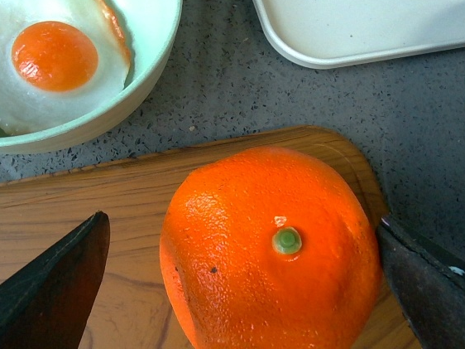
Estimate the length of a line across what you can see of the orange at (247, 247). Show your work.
Actual size ≈ 6.3 cm
Opposite edges: (160, 247), (377, 247)
Size in pixels = 377 − 160 = 217 px
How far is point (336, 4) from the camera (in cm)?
20.8
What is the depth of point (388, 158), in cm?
17.3
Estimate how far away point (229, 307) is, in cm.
8.3
